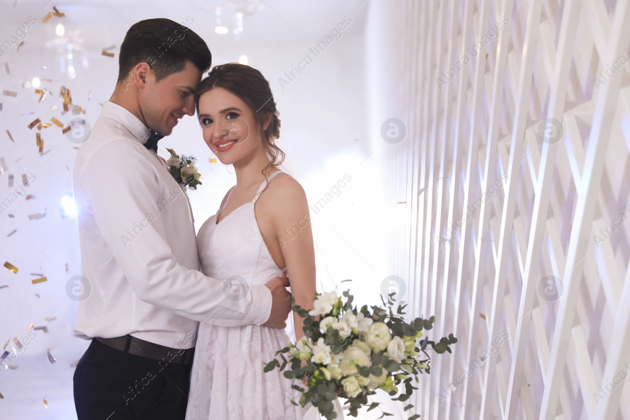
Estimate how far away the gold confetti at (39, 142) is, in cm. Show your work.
Opposite edges: (38, 132), (40, 152)
Physical size ≈ 20.4 cm
Apparent size = √((40 − 38)² + (152 − 132)²) = 20 px
Focal length ≈ 450 px
Depth = focal length × physical size ÷ apparent size = 450 × 20.4 ÷ 20 = 459.0 cm
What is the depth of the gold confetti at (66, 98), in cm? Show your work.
Opposite edges: (64, 86), (67, 111)
Physical size ≈ 25.3 cm
Apparent size = √((67 − 64)² + (111 − 86)²) = 25 px
Depth = focal length × physical size ÷ apparent size = 450 × 25.3 ÷ 25 = 455.4 cm
